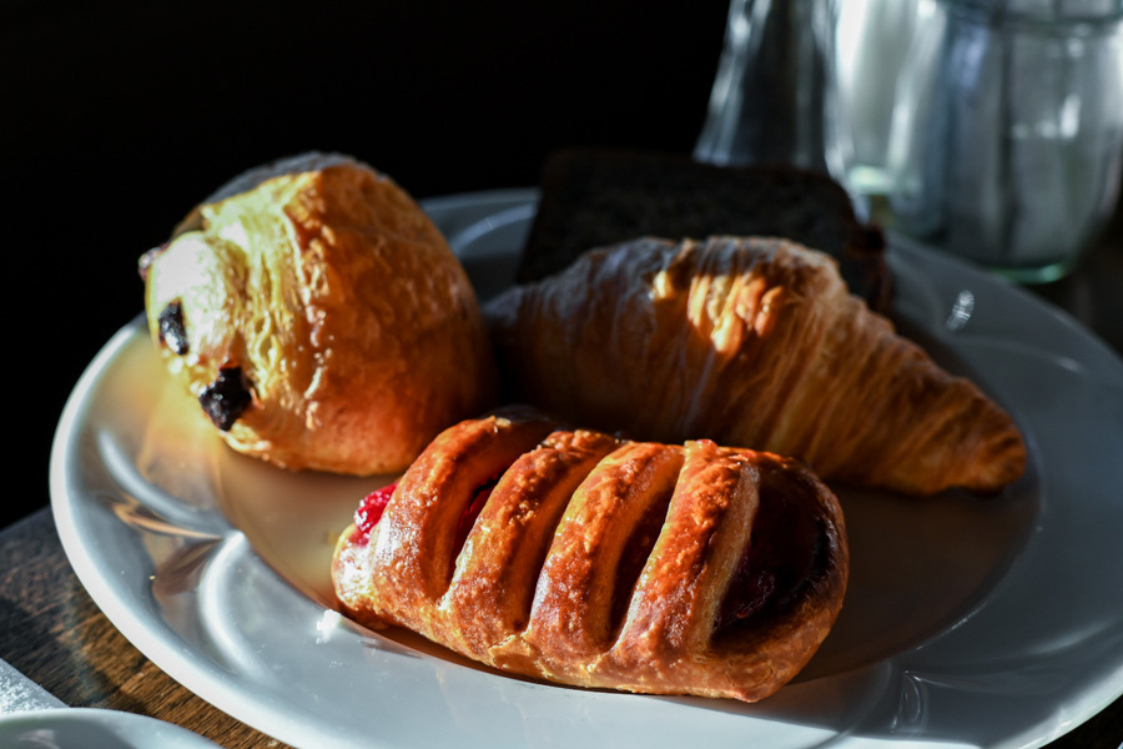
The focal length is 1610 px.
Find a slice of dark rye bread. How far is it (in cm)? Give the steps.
Location: (696, 212)
Opposite edges: (543, 197), (880, 231)
Size in pixels = √((880 − 543)² + (231 − 197)²) = 339 px
Actual size ≈ 9.7 cm
Distance from the camera = focal length × actual size / size in pixels = 1610 × 9.7 / 339 = 46.1 cm
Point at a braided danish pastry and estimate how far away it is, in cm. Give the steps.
Location: (602, 558)
Opposite edges: (343, 536), (845, 581)
Size in pixels = √((845 − 343)² + (581 − 536)²) = 504 px
Actual size ≈ 10.1 cm
Distance from the camera = focal length × actual size / size in pixels = 1610 × 10.1 / 504 = 32.3 cm
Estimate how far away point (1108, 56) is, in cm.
45.7
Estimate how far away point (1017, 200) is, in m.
0.478
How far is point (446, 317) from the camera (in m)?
0.384
